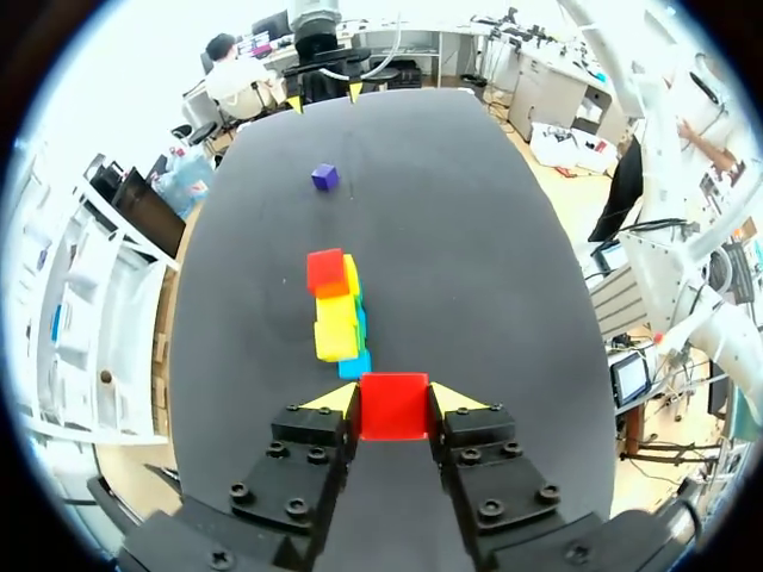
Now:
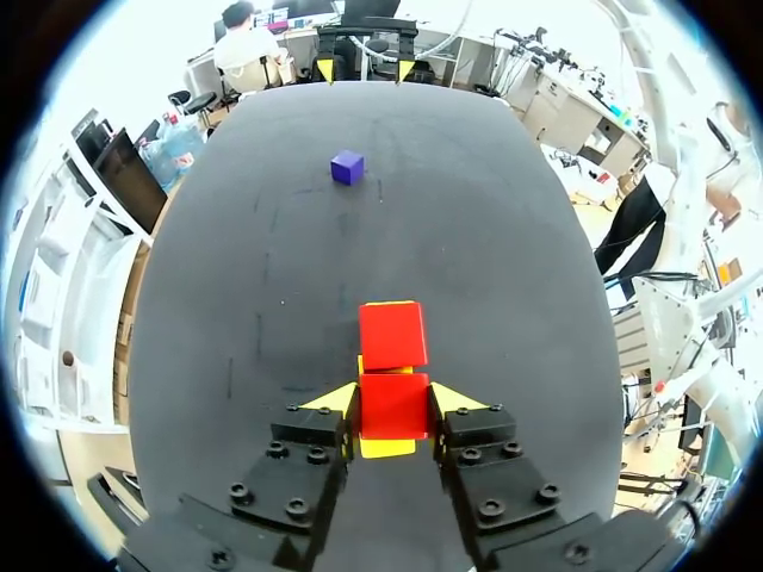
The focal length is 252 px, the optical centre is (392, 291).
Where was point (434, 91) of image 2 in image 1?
[401, 94]
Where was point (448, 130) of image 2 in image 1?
[412, 129]
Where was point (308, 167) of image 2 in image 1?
[295, 182]
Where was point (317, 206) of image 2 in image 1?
[304, 213]
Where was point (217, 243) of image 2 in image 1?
[232, 251]
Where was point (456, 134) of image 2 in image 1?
[418, 131]
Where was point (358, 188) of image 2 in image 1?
[335, 193]
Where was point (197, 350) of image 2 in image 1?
[221, 331]
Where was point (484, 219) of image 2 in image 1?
[440, 201]
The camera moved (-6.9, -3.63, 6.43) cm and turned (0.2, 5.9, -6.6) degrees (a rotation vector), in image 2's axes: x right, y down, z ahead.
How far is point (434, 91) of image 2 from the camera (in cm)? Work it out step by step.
In image 1: (401, 94)
Lens distortion: too large to triangulate
Depth by eye ≈ 44.9 cm
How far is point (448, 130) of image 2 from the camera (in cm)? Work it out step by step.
In image 1: (412, 129)
Lens distortion: too large to triangulate
Depth by eye ≈ 37.9 cm
